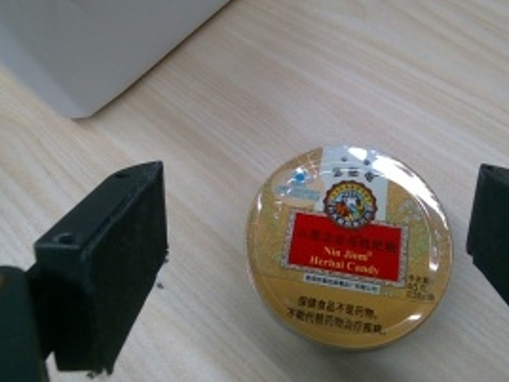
> From this photo, how wide is the round candy tin? A rough figure will do. Tell me briefly.
The estimated width of the round candy tin is 7 cm.
